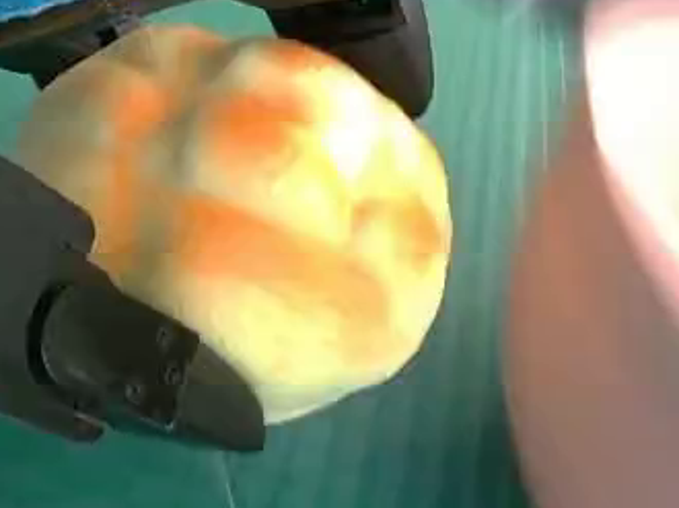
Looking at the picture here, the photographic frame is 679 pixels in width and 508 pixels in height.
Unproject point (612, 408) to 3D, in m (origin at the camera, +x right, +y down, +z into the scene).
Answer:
(0.040, 0.022, 0.124)

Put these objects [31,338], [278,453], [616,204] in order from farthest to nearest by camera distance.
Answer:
[278,453]
[616,204]
[31,338]

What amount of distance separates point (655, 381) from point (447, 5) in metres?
0.307

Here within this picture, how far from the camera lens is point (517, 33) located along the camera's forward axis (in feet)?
1.307

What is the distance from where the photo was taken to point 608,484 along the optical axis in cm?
12.8

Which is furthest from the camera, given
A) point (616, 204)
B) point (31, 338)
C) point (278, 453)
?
point (278, 453)

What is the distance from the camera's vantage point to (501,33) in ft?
1.282

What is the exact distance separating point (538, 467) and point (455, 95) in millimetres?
208

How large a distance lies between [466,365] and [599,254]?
0.110 meters

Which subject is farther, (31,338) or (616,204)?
(616,204)

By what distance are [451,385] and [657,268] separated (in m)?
0.116

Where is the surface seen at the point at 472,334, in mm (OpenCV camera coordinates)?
(38, 23, 238)

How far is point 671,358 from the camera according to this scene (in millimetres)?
110

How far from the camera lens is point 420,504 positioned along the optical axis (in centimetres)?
19.2

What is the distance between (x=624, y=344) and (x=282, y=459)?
90 millimetres

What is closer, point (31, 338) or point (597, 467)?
point (31, 338)

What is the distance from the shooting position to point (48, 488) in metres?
0.157

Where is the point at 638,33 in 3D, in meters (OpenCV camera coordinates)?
(0.068, -0.050, 0.186)

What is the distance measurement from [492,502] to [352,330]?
0.344 ft

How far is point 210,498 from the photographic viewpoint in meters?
0.171

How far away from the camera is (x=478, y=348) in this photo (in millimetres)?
235

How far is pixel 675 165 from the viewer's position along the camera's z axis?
0.215m
